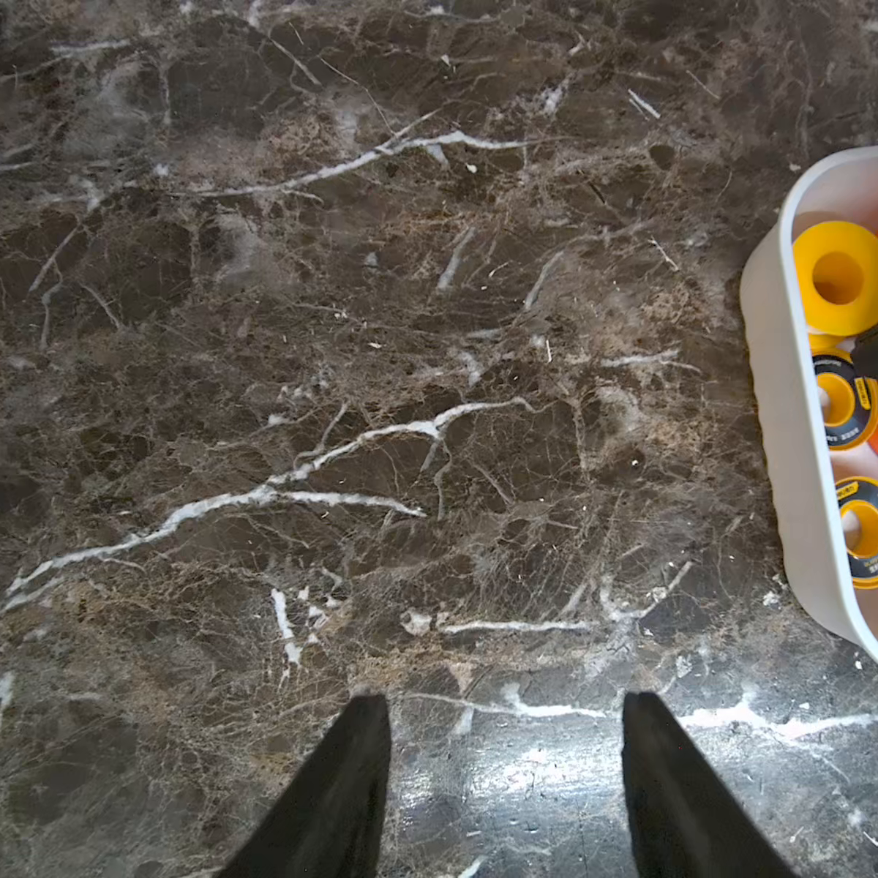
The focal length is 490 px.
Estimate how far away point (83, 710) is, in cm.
26.2
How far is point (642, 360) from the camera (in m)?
0.297
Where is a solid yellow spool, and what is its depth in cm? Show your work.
Position in the image: (841, 257)
Edges: (836, 221), (856, 334)
Apparent size = √((856 - 836)² + (334 - 221)²) = 115 px
True size ≈ 5.8 cm
Depth = focal length · true size / apparent size = 490 · 5.8 / 115 = 24.7 cm
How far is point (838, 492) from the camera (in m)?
0.271
